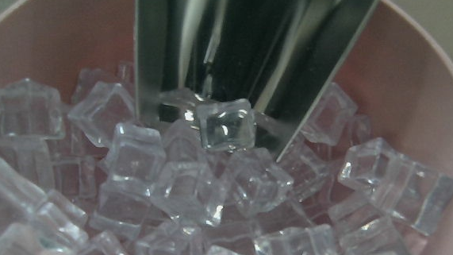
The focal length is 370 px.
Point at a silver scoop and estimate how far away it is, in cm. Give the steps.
Location: (270, 48)
Edges: (136, 74), (334, 74)
Apparent size = 334 - 136 = 198 px
Actual size ≈ 8.7 cm
Depth = focal length × actual size / apparent size = 370 × 8.7 / 198 = 16.3 cm
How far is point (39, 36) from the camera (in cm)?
17.2
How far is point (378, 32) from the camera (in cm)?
18.4
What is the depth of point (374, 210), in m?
0.169
